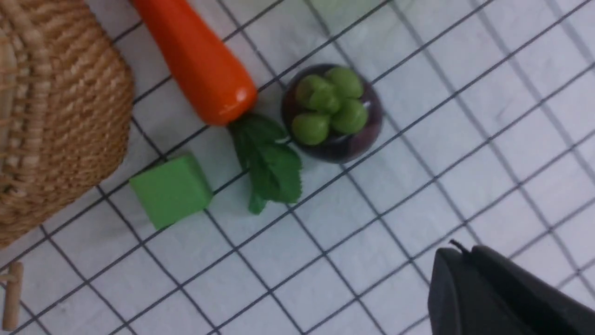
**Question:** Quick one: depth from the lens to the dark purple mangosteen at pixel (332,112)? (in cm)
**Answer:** 23.3 centimetres

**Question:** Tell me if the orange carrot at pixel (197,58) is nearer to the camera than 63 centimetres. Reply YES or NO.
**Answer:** YES

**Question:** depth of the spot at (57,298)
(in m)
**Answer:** 0.292 metres

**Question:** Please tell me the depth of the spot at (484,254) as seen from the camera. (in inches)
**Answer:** 4.3 inches

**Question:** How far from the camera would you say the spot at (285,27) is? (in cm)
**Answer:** 28.6 centimetres

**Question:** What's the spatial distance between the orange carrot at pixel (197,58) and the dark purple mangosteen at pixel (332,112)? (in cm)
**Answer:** 9.0 centimetres

